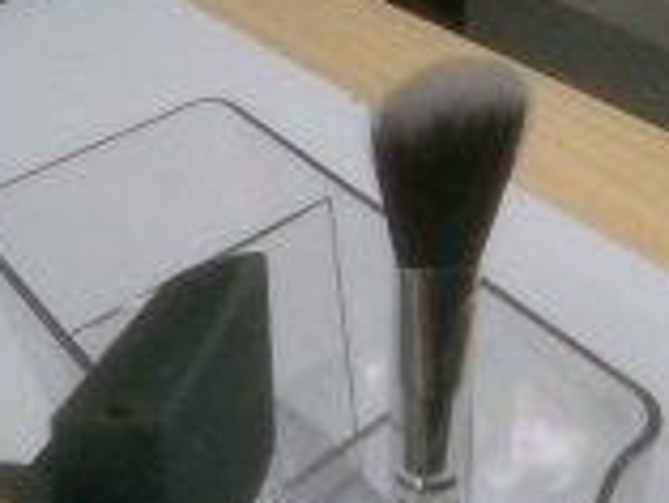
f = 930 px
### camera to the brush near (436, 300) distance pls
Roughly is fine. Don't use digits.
Fifteen centimetres

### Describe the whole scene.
A makeup brush with dark bristles and a paler tip stands upright at a clear plastic organizer with compartments. The organizer is on a white surface, with a strip of light wood behind it. A dark, angular gripper finger reaches in from the lower left, and the picture is rather blurry.

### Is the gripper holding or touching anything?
The dark finger at the lower left doesn't appear to be holding anything.

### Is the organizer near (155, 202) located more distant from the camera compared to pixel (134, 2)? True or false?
False

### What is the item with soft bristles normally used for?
Applying makeup

